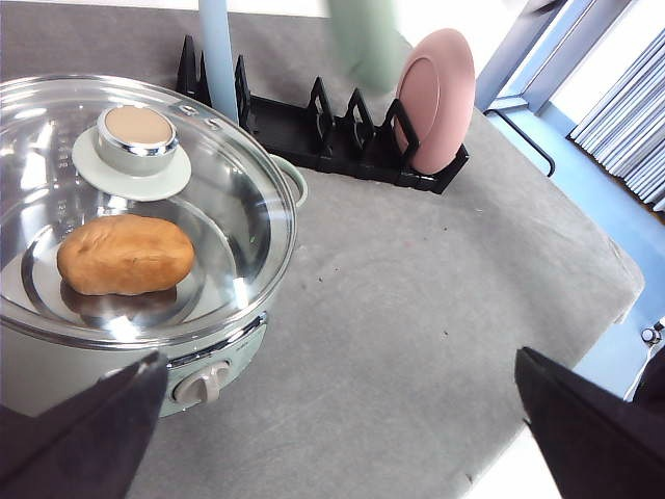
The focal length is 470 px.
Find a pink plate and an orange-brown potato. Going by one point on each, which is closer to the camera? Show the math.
Pink plate: at (436, 93), depth ≈ 63.6 cm
Orange-brown potato: at (127, 254), depth ≈ 34.6 cm
Compare the depths: 34.6 < 63.6
Closer to the camera: orange-brown potato
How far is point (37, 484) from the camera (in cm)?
7.2
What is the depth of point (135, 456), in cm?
10.2
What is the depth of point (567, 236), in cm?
85.2
